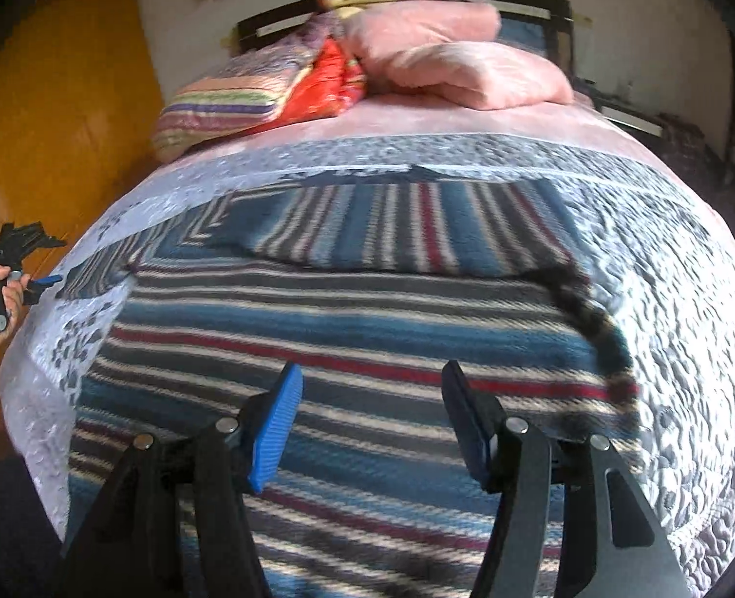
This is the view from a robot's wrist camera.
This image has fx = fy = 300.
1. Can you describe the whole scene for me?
A striped knit garment in blue, grey, cream and dark red is spread out, partly folded, over a pale patterned cover. Pink, red and striped pillows or bedding are piled at the far end near a dark headboard. Black gripper jaws, one with a blue inner face, show at the bottom, and a hand holding a similar black device is at the left edge.
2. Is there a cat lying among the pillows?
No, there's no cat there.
3. Given the point at (290,527) and the striped sweater near (351,326), return the one farther from the camera.
The more distant is the striped sweater near (351,326).
4. Give the depth of the point at (254,314) relative to the camera. (Unit: inches)
Approximately 9.8 inches.
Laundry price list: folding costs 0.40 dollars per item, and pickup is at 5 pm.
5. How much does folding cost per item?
Folding costs 0.40 dollars per item.
6. How far from the camera would you say the point at (144,368) is? (Unit: inches)
Depth: 8.7 inches.
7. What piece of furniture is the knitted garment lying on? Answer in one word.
Bed
